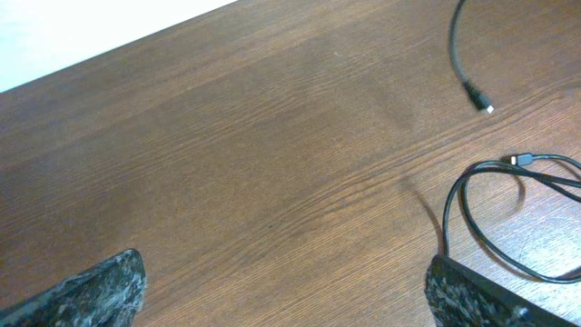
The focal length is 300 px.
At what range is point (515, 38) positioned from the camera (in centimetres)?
46.2

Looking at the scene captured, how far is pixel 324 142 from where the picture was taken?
408mm

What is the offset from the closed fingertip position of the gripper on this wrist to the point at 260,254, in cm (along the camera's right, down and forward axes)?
(-3.6, 7.5, 25.8)

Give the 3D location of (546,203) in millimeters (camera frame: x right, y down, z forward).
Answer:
(314, 48, 360)

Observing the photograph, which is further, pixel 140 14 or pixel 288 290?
pixel 140 14

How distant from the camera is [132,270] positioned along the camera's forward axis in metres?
0.087

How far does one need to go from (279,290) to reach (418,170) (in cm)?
23.0

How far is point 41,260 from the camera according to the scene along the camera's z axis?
1.195 feet

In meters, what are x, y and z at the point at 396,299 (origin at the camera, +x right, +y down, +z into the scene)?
(0.117, 0.151, 0.327)

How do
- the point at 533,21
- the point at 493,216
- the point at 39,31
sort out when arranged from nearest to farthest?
1. the point at 493,216
2. the point at 39,31
3. the point at 533,21

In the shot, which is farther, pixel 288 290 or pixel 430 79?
pixel 430 79

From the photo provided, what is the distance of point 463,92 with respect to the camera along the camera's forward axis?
0.428 m

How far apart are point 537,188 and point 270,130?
1.160 ft

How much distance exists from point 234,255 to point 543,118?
1.493 feet

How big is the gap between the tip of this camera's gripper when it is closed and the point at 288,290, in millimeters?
265

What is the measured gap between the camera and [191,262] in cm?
35.4

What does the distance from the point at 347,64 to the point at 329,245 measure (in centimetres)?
27.7

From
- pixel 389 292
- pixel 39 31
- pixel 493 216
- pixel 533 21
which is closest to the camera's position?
pixel 389 292

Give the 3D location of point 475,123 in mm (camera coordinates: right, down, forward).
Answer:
(256, -55, 407)

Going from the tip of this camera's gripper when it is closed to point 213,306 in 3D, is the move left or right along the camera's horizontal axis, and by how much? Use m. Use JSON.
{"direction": "left", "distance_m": 0.087}

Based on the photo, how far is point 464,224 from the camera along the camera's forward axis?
35.5 centimetres

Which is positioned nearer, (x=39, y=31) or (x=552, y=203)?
(x=552, y=203)

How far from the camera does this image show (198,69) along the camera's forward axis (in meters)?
0.471

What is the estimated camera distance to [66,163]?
1.368 feet

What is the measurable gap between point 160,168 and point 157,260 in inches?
4.82

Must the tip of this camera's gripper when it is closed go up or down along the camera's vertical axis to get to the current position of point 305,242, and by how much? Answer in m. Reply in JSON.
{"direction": "down", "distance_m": 0.061}

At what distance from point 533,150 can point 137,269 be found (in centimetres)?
47.6
